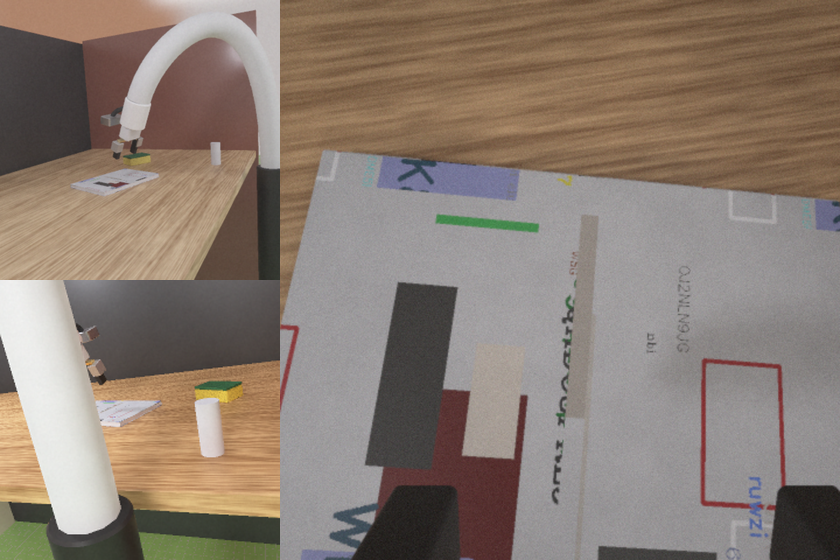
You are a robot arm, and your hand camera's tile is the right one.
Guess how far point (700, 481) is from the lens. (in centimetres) 15.6 cm
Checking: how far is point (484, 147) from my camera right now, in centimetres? 19.8 cm
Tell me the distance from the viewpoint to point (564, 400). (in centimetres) 16.2 cm
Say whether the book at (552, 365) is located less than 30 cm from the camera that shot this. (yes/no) Yes
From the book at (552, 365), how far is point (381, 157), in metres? 0.115 m
